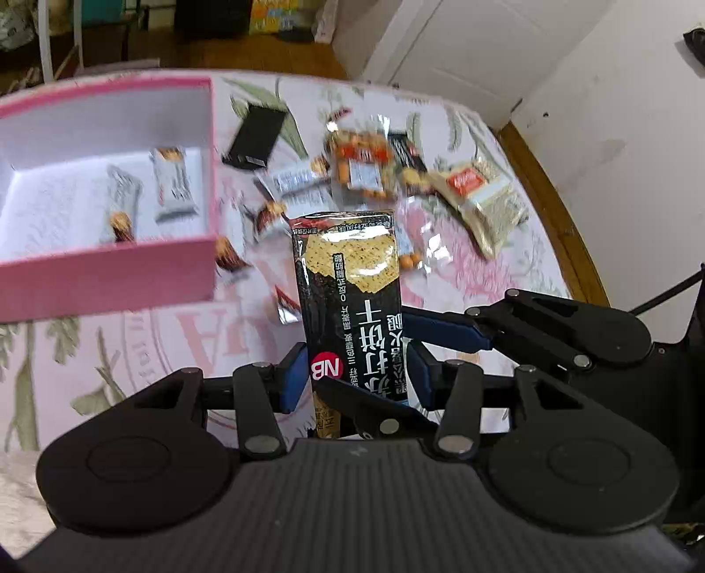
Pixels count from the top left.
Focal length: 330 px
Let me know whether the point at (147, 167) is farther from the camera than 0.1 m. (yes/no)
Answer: yes
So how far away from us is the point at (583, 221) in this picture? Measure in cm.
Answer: around 141.1 cm
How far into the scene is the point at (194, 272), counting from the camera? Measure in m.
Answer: around 0.232 m
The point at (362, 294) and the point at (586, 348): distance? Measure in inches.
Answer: around 4.4 in
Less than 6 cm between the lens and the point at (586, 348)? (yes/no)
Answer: no
